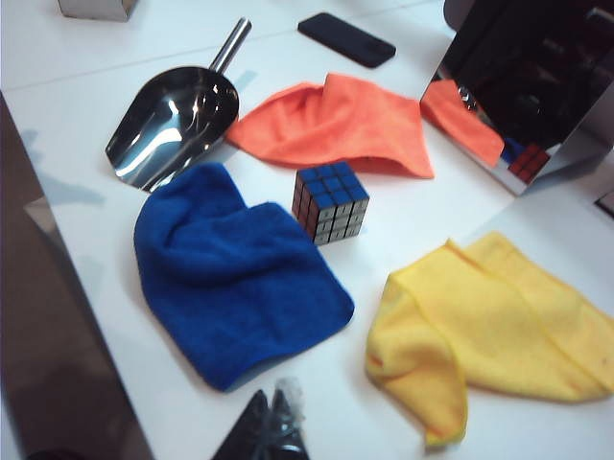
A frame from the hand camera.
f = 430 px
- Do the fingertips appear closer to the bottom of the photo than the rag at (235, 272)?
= yes
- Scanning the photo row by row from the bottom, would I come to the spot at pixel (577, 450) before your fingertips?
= yes
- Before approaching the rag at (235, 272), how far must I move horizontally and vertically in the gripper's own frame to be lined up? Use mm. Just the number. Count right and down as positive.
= (-65, 156)
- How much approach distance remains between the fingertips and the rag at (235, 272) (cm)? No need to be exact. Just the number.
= 25
